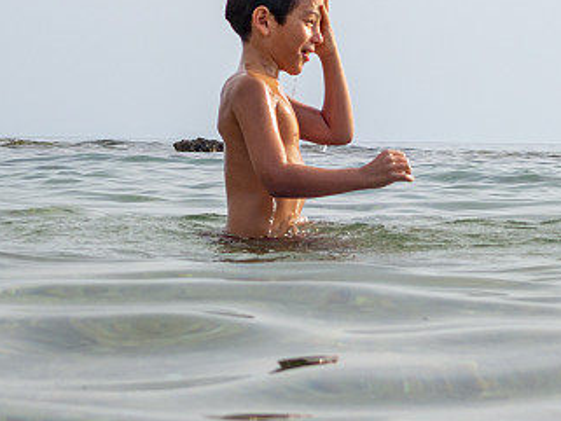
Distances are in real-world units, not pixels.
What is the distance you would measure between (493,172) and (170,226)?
27.9 feet

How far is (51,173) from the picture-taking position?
1309 cm

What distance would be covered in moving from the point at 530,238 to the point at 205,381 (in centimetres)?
360

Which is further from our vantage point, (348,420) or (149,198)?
(149,198)

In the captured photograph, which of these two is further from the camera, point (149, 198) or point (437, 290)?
point (149, 198)

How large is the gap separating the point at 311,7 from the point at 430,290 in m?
1.89

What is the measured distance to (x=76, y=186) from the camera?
11126 millimetres

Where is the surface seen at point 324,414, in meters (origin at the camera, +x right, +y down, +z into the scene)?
(0.09, 0.41, 2.57)

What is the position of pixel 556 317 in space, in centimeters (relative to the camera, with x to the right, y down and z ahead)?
(82, 32, 378)

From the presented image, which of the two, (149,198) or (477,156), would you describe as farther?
(477,156)

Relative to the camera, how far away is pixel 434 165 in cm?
1661

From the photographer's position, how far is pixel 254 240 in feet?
18.7

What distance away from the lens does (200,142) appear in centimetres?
2109

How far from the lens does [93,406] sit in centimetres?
260

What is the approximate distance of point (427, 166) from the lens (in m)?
16.0

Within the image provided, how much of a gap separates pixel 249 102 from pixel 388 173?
33.8 inches

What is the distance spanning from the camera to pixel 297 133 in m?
5.80

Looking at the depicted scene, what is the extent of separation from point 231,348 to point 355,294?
2.94 ft

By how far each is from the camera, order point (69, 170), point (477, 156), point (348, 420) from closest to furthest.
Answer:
point (348, 420) < point (69, 170) < point (477, 156)

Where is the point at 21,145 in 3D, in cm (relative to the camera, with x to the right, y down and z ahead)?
(-462, -116, 2288)

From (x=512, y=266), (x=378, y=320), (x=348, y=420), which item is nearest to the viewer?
(x=348, y=420)

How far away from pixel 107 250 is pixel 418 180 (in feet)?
25.6

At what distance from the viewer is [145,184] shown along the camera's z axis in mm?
11445
